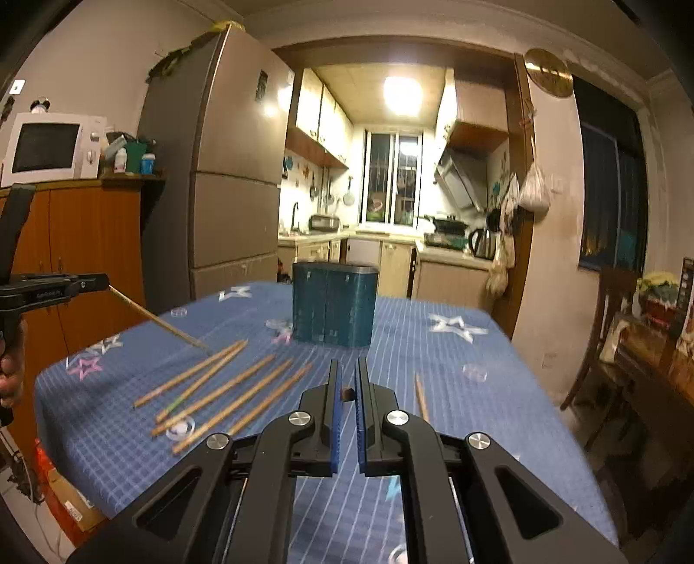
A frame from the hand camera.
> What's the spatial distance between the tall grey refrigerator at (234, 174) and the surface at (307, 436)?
approx 1.078 metres
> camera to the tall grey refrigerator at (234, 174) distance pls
0.912 metres.
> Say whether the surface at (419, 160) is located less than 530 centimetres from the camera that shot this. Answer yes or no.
yes
